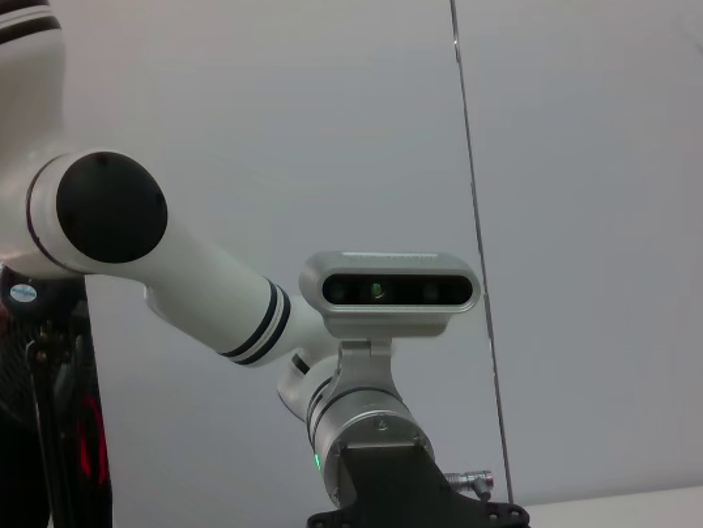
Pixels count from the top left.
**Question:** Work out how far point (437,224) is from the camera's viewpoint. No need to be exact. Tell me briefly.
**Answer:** Maybe 78 cm.

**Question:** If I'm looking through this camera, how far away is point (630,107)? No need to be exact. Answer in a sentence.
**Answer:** It's about 78 cm away.

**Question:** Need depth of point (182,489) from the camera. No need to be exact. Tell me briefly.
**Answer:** 79 cm, roughly.

